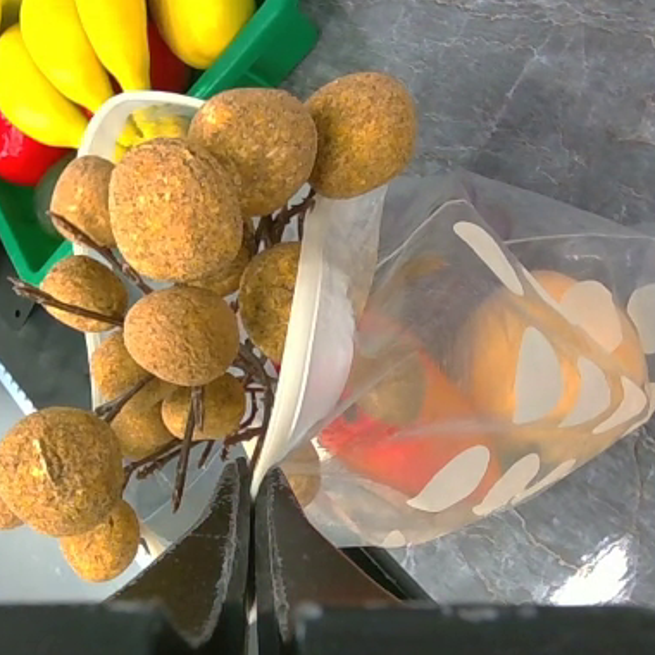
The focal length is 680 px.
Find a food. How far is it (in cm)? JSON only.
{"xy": [364, 111], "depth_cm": 13.9}
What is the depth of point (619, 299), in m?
0.299
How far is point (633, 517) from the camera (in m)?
0.313
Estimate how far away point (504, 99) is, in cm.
33.6
